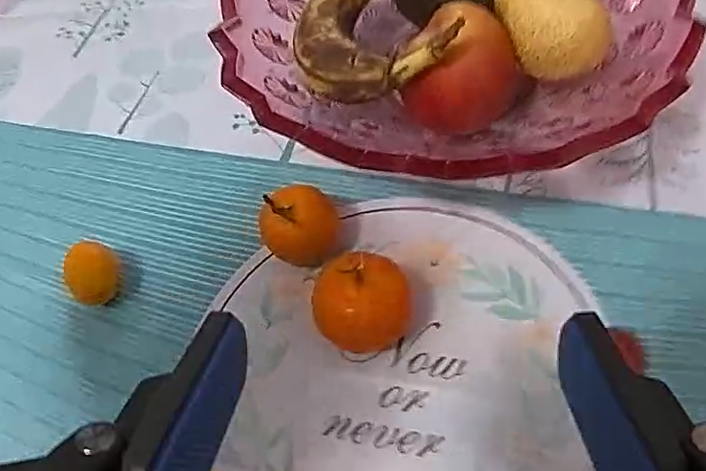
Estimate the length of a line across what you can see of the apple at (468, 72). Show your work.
True size ≈ 6.6 cm
Opposite edges: (446, 133), (490, 12)
Size in the image = sqrt((490 - 446)^2 + (133 - 12)^2) = 129 px
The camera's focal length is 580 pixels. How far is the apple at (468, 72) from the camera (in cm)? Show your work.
Distance = focal length * true size / size in the image = 580 * 6.6 / 129 = 29.7 cm
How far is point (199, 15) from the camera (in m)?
0.434
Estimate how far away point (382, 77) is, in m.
0.279
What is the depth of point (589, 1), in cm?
28.7
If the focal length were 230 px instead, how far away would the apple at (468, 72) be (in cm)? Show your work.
Distance = focal length * true size / size in the image = 230 * 6.6 / 129 = 11.8 cm
